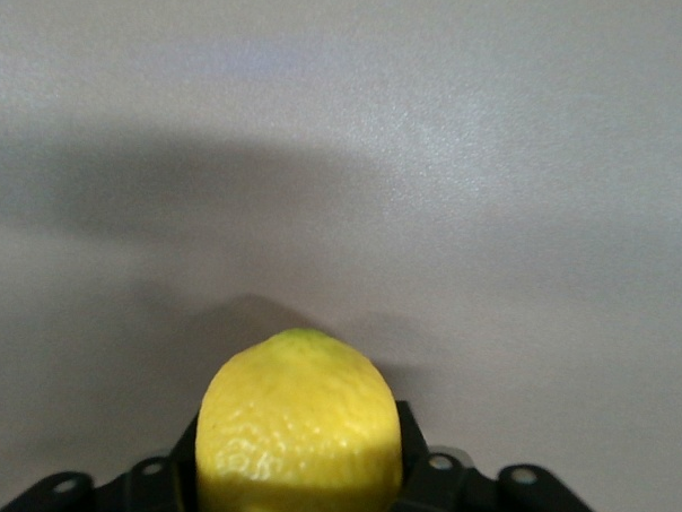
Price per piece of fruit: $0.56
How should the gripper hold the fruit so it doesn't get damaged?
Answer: Gently but firmly, without squeezing
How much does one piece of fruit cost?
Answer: $0.56
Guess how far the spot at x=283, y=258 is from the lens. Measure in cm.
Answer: About 15.2 centimetres.
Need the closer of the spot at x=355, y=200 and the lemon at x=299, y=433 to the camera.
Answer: The lemon at x=299, y=433.
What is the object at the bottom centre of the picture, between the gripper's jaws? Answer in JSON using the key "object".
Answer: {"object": "lemon"}
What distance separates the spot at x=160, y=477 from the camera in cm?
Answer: About 10.7 centimetres.
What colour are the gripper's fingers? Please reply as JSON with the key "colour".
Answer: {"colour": "black"}
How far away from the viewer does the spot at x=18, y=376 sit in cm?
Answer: About 15.5 centimetres.
